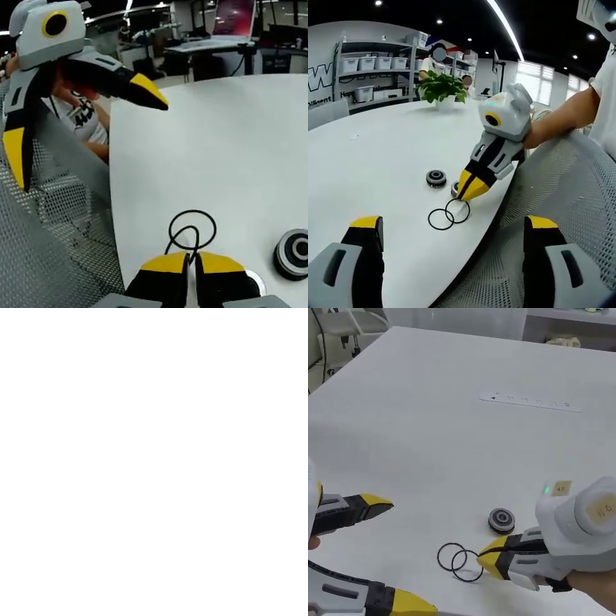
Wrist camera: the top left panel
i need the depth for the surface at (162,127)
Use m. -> About 0.322 m.
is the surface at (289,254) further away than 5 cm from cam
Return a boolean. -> True
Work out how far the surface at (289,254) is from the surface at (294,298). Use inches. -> Around 1.6 in, point to point.
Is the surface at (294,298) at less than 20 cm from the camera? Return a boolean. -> True
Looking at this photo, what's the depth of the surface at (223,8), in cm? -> It's 58.6 cm away.
